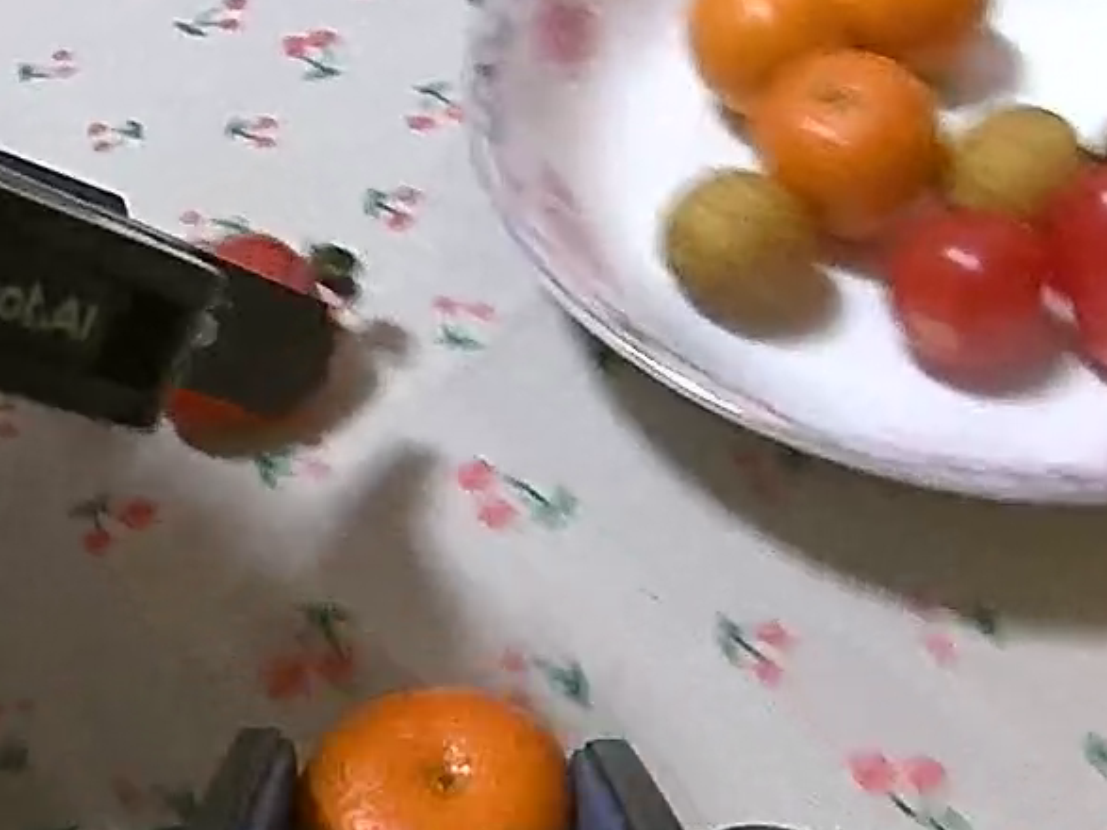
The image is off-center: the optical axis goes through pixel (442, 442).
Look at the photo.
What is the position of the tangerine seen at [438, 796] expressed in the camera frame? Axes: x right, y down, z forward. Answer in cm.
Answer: (0.0, 3.5, 13.5)
